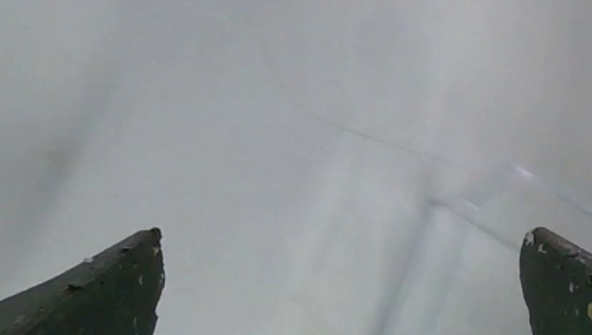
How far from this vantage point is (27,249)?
235mm

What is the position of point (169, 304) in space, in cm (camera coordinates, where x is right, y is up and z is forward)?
(-4.9, -5.3, 24.3)

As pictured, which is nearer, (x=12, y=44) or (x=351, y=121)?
(x=12, y=44)

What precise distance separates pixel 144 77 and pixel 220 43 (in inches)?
1.54

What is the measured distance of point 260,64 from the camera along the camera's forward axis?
0.288 m

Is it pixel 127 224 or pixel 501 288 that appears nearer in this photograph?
pixel 127 224

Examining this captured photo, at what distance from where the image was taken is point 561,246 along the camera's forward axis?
0.125 metres

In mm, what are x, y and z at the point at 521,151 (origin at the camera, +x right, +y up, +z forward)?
(122, 9, 320)

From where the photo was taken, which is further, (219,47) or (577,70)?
(577,70)

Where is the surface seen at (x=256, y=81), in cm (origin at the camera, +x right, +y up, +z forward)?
(-1.8, 4.0, 28.5)

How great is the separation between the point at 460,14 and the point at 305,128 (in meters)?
0.122

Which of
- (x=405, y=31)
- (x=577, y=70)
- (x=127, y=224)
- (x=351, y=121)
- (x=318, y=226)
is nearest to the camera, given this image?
(x=127, y=224)

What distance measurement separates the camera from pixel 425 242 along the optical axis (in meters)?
0.284

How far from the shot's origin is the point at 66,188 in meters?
0.245

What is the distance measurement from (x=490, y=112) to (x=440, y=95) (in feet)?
0.101

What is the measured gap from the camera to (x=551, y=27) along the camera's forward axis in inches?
14.03

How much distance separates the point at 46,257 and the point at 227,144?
0.279 ft

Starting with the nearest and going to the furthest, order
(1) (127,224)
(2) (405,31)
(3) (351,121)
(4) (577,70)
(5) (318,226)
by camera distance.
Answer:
(1) (127,224) < (5) (318,226) < (3) (351,121) < (2) (405,31) < (4) (577,70)

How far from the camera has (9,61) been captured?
0.836 ft

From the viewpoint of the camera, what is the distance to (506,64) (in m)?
0.336

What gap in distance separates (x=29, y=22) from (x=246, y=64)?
9.2 cm

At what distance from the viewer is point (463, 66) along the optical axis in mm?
325

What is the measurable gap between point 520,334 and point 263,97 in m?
0.166
